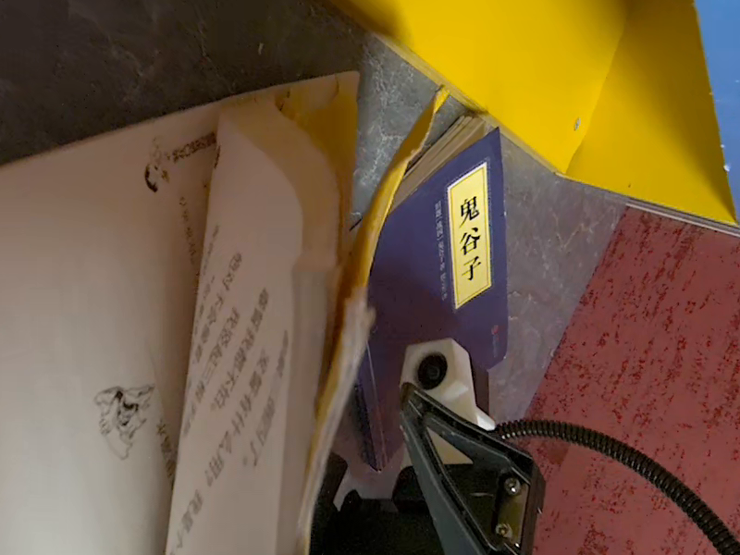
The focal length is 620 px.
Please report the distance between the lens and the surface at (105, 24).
170 mm
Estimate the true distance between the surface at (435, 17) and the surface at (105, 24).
171 mm
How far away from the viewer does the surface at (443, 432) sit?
265 mm
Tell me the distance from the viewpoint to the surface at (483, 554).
243 mm
